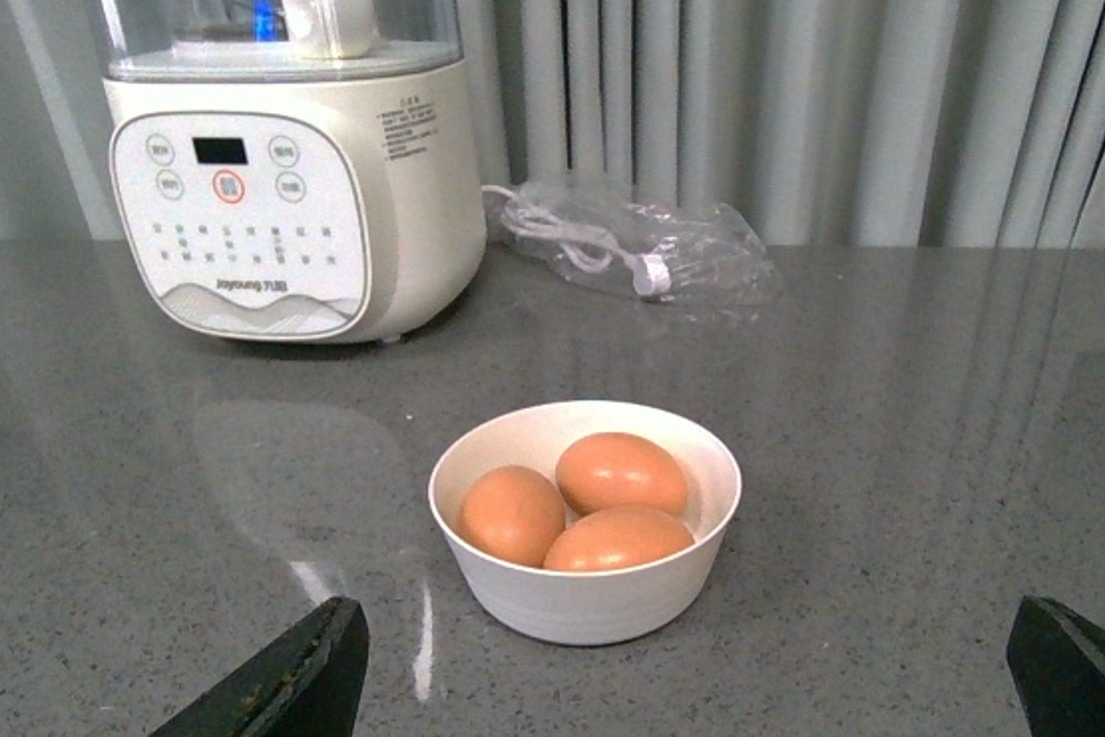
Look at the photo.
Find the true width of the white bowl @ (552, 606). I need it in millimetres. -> 110 millimetres
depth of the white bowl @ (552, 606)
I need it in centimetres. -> 27.1 centimetres
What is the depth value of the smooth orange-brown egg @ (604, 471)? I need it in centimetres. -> 32.6 centimetres
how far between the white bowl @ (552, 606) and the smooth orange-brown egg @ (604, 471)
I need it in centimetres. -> 7.3 centimetres
